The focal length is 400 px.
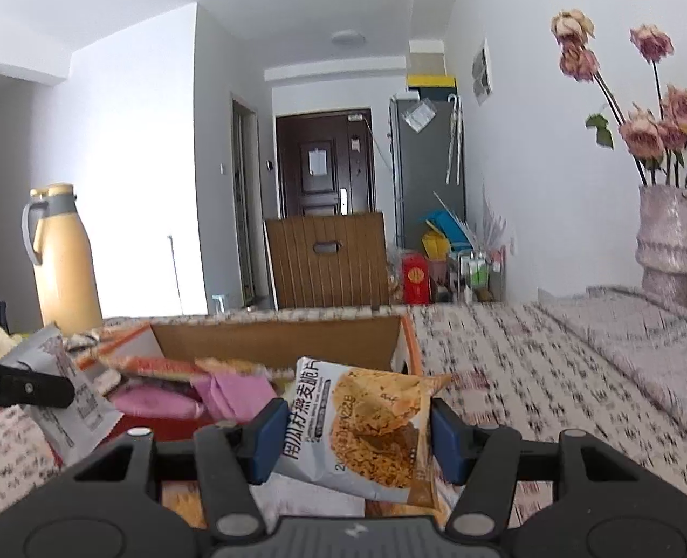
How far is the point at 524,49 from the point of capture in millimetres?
1385

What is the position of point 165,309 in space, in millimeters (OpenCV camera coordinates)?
(-1388, 219, 2914)

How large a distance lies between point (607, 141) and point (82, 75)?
3748 millimetres

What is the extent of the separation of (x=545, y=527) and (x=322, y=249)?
4.134 ft

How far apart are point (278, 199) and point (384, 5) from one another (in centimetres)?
267.2

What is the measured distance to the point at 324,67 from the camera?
4.23 m

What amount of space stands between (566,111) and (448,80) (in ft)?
6.96

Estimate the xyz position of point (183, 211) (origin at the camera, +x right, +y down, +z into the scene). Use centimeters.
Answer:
(-117.9, -51.1, 277.0)

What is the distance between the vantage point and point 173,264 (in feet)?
9.33

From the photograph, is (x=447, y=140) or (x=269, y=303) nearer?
(x=447, y=140)

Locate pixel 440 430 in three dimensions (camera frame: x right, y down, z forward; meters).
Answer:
(0.028, 0.044, 0.108)

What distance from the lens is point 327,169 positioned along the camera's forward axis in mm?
4783

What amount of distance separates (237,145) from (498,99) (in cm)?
268.4

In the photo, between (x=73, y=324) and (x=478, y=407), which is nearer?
(x=478, y=407)

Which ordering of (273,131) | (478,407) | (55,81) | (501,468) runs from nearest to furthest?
(501,468)
(478,407)
(55,81)
(273,131)

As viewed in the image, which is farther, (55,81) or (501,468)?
(55,81)

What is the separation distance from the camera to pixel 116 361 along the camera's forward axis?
0.36m

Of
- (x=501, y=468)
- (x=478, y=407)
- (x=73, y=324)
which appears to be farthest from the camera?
(x=73, y=324)

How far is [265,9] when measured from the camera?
9.189ft

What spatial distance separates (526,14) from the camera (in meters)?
1.28

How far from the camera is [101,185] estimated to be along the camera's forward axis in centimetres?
276.1

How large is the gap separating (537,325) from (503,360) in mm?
168

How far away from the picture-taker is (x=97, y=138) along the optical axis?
269.1cm
